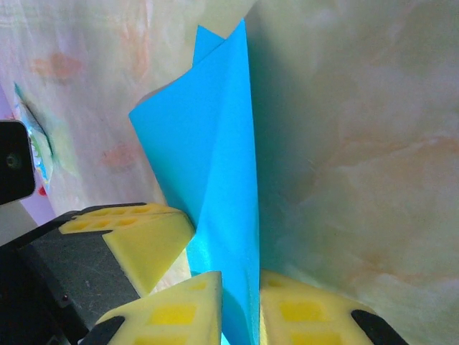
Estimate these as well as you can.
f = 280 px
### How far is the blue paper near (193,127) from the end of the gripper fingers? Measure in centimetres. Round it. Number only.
6

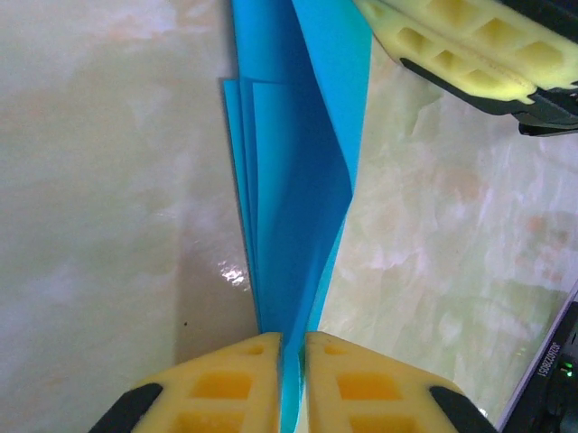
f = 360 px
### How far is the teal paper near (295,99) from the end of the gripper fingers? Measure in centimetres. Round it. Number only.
6

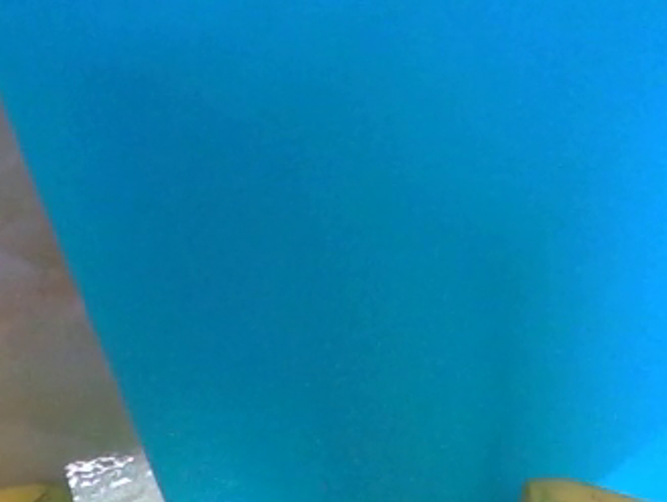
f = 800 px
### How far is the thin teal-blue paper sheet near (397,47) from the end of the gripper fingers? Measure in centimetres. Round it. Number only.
5

